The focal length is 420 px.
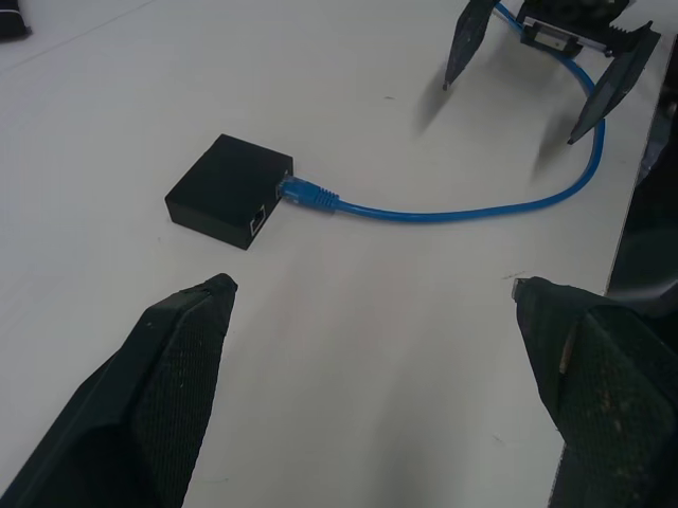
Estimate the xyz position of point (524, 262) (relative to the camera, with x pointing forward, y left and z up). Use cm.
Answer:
(22.1, -9.8, -0.4)

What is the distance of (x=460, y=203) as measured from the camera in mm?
240

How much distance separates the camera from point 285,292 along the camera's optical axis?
198mm

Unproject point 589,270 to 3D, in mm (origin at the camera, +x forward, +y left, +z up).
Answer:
(224, -135, -8)

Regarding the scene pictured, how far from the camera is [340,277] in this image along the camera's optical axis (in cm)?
20.5

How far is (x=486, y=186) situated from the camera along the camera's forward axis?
0.822ft

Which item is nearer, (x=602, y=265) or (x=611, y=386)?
(x=611, y=386)

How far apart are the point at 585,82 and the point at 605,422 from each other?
0.331m

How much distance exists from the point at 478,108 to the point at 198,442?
0.283 meters

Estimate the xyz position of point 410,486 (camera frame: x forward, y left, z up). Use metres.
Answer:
(0.158, -0.027, -0.088)

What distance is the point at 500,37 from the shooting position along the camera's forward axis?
34.1 centimetres

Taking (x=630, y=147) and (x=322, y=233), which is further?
(x=630, y=147)

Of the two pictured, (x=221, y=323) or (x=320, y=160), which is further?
(x=320, y=160)

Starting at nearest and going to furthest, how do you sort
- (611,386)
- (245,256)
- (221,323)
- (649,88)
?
(611,386), (221,323), (245,256), (649,88)

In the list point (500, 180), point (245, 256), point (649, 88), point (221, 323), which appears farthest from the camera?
point (649, 88)

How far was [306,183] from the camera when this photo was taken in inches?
8.74

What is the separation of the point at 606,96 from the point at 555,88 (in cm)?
8.2

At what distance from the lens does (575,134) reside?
9.69 inches

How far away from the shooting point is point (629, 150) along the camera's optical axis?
0.283 m

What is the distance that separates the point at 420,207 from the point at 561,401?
16.7 centimetres

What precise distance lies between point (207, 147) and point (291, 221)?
0.074 meters

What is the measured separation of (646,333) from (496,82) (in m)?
0.290

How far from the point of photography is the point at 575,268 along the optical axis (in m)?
0.224
